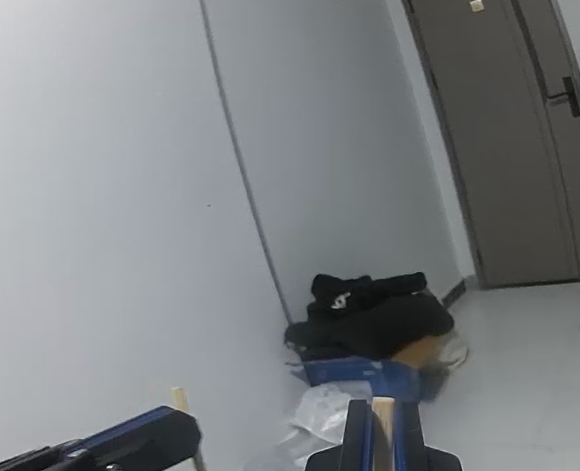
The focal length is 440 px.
Say the depth of pixel (542, 371). Answer in meters. Just the number. -> 1.31
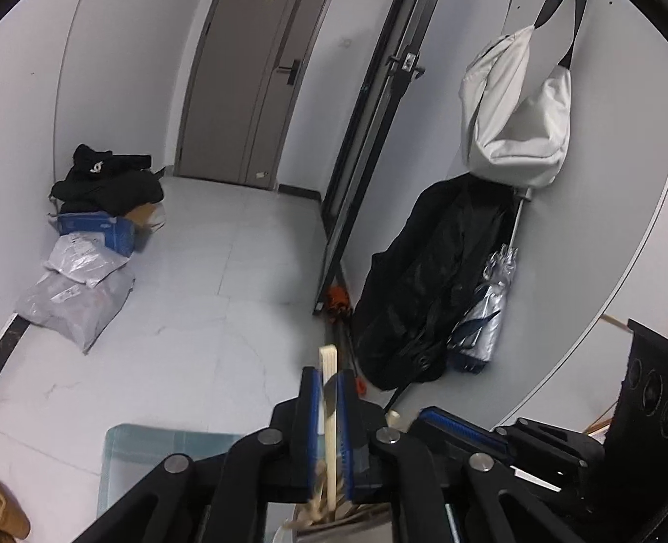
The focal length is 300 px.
Say the depth of pixel (262, 200). Answer in meters. Just the number. -> 2.17
